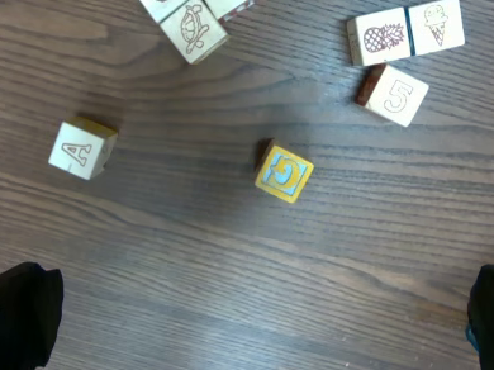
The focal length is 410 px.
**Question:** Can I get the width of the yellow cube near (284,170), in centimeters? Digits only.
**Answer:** 3.0

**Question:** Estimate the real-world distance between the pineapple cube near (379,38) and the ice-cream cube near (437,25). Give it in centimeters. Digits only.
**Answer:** 3.6

